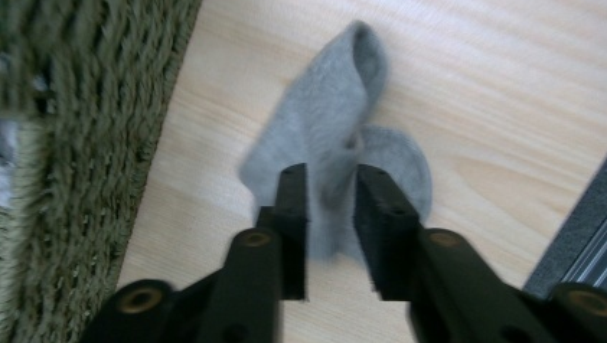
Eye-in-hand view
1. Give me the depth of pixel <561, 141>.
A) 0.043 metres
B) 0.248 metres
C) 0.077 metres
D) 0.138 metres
D)
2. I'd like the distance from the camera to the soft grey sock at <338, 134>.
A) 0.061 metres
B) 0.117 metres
B)
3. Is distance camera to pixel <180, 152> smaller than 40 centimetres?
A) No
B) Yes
B)
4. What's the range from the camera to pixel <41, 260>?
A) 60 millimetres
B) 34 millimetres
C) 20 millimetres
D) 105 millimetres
D)
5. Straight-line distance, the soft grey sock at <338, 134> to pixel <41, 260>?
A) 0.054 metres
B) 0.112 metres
B)
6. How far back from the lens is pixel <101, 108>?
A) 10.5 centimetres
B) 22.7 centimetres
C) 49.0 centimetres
A)
